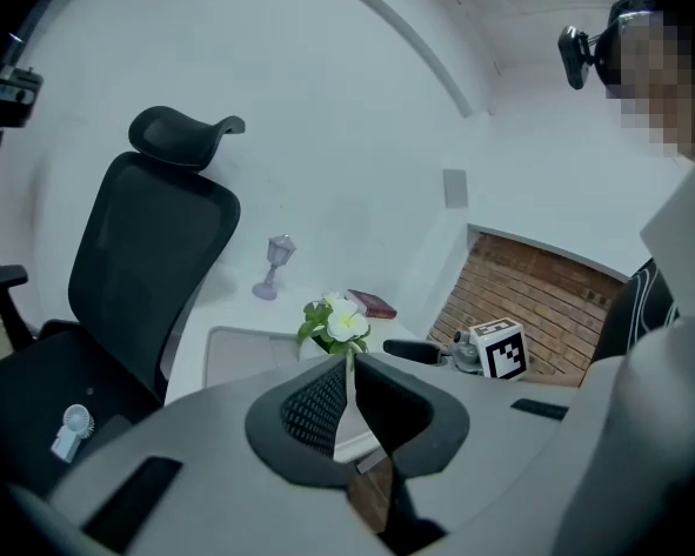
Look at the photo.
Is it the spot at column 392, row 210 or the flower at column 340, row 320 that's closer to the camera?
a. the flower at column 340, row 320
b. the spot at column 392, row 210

a

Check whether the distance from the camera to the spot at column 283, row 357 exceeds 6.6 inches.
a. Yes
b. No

a

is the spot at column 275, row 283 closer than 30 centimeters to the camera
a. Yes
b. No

b

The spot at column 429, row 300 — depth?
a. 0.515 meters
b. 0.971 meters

b

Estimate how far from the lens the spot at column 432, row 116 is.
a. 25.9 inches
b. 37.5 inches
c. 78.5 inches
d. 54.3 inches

a

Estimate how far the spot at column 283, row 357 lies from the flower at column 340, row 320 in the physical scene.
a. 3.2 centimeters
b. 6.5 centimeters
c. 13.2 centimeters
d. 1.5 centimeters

c

